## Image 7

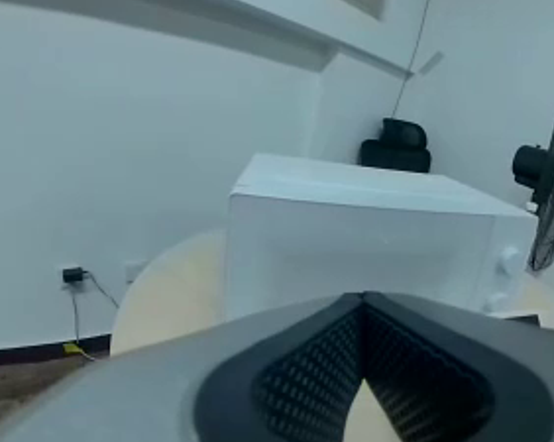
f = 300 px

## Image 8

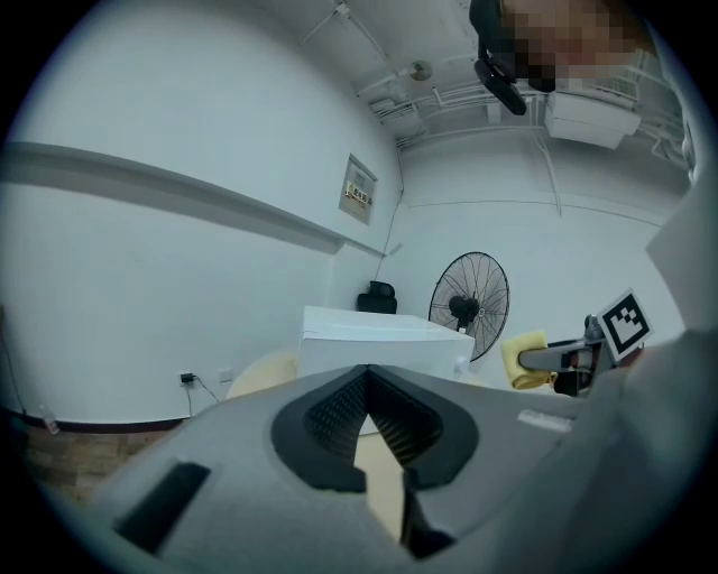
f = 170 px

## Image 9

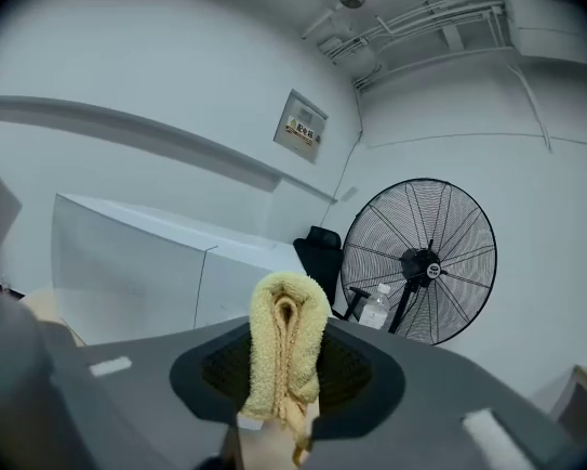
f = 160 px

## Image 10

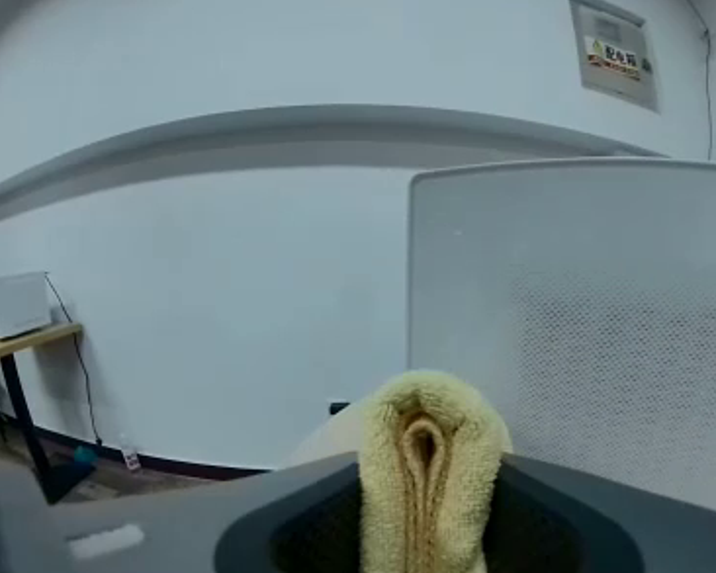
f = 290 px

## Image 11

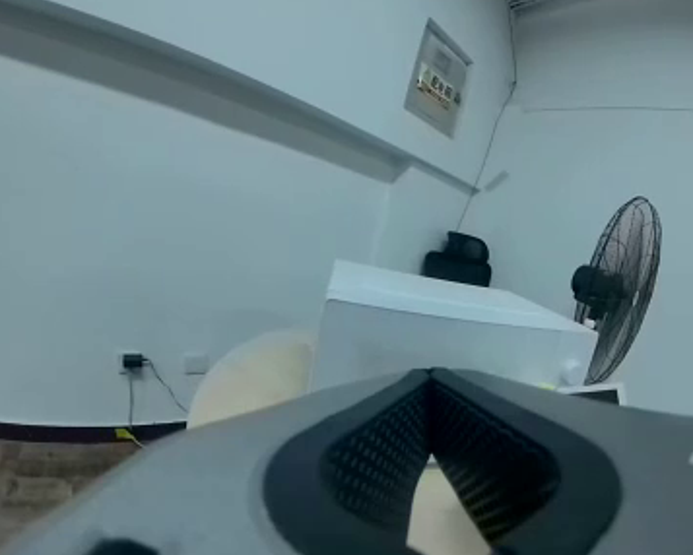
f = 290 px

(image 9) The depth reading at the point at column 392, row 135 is 51.1 in.
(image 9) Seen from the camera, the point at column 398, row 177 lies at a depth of 48.5 in.
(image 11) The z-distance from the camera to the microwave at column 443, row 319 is 14.3 in.
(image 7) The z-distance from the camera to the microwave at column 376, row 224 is 13.5 in.
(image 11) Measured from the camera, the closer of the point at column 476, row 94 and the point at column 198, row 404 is the point at column 198, row 404.
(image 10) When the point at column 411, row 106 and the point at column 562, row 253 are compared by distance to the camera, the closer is the point at column 562, row 253.
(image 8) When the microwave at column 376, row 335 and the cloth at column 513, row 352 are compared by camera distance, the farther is the microwave.
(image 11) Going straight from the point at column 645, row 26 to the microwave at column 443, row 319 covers 89.1 in.
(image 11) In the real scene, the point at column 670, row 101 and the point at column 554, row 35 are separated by 38.1 in, point to point.
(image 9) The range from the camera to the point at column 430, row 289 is 23.5 in.
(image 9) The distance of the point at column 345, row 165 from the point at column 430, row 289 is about 54.7 in.
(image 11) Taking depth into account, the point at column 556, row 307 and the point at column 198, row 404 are 68.1 in apart.
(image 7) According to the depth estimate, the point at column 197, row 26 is 39.5 in from the camera.
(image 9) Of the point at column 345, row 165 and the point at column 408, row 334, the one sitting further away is the point at column 345, row 165.
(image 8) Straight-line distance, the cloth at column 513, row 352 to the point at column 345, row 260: 55.0 in.
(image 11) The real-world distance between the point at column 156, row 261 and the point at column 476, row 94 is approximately 73.8 in.
